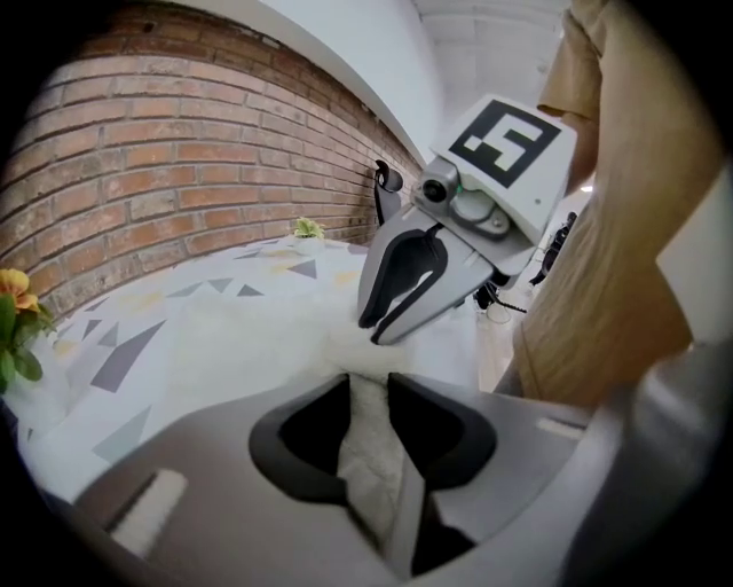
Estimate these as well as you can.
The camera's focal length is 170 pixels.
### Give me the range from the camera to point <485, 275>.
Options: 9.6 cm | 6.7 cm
9.6 cm

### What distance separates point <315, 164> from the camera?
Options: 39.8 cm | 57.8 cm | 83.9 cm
57.8 cm

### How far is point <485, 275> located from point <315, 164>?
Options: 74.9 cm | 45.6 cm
74.9 cm

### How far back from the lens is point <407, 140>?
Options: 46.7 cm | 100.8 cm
100.8 cm

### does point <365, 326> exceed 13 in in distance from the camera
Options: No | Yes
No

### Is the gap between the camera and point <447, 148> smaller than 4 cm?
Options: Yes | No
No

